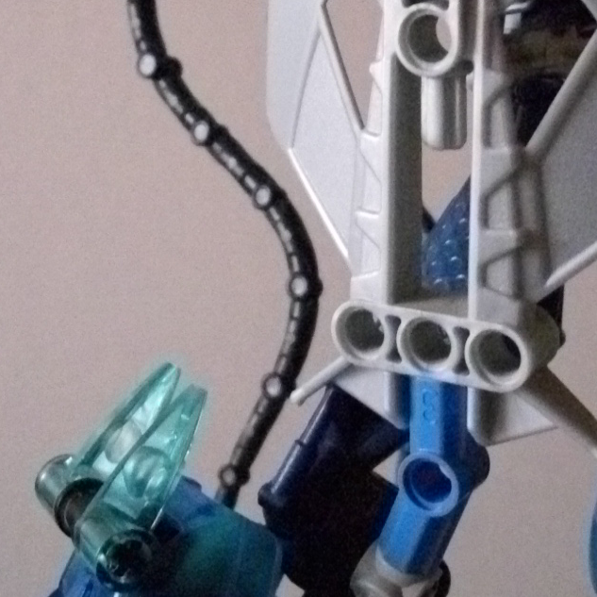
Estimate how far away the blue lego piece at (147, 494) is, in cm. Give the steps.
Edge pixels: (205, 393), (94, 569)
Physical span ≈ 2.4 cm
Span in the image = √((205 - 94)² + (569 - 393)²) = 208 px
Focal length ≈ 1350 px
Distance from the camera = focal length × physical span / span in the image = 1350 × 2.4 / 208 = 15.6 cm
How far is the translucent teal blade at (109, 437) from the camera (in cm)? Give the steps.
Edge pixels: (166, 362), (48, 511)
Physical span ≈ 2.4 cm
Span in the image = √((166 - 48)² + (511 - 362)²) = 190 px
Distance from the camera = focal length × physical span / span in the image = 1350 × 2.4 / 190 = 17.1 cm
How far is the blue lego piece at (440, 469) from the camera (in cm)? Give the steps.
Edge pixels: (456, 386), (416, 582)
Physical span ≈ 2.1 cm
Span in the image = √((456 - 416)² + (582 - 386)²) = 200 px
Distance from the camera = focal length × physical span / span in the image = 1350 × 2.1 / 200 = 14.2 cm
